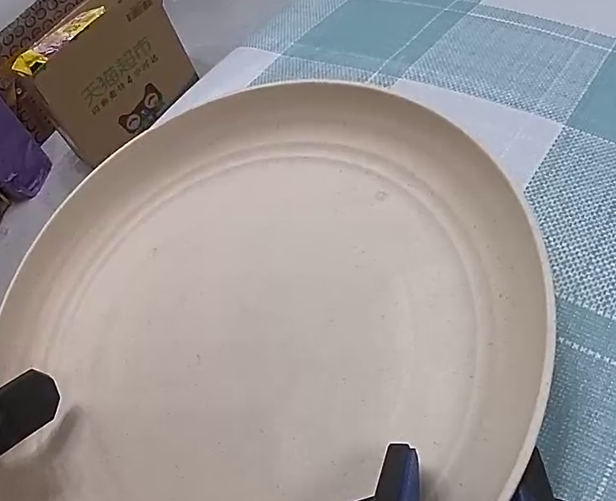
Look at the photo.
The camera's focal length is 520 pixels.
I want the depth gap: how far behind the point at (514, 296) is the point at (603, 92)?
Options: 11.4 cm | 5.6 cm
5.6 cm
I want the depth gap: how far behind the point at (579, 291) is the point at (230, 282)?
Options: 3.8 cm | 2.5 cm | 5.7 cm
3.8 cm
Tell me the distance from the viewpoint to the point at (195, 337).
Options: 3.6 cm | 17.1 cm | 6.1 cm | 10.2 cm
17.1 cm
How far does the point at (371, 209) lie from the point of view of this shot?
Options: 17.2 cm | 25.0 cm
17.2 cm
